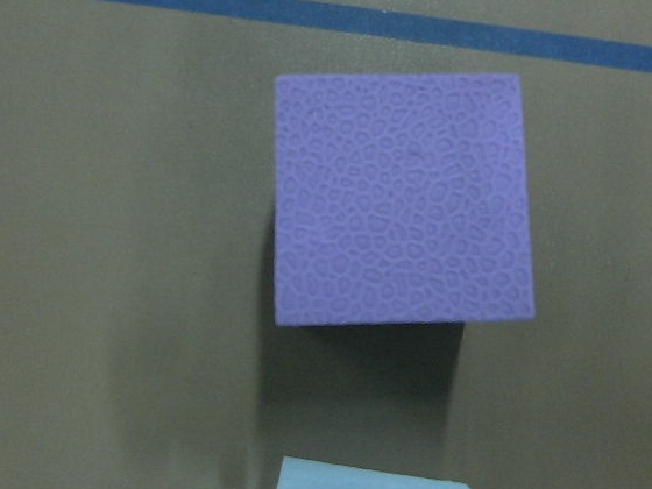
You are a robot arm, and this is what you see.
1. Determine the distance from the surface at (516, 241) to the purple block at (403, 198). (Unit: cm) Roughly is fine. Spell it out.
Three centimetres
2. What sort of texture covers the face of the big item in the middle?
It has a pebbly, cell-like texture of small irregular rounded shapes.
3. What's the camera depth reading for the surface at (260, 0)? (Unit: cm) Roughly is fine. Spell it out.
Twenty centimetres
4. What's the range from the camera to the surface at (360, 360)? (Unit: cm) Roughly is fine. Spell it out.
Eighteen centimetres
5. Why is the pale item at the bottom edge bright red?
It isn't red; the item at the bottom edge is light blue.
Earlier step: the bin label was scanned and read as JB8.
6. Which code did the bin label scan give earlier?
The bin label was read as JB8.
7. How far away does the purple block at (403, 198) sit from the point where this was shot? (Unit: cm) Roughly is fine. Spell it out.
Thirteen centimetres
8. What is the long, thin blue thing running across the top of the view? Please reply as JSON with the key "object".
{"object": "strip of blue tape"}
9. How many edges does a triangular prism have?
Nine edges
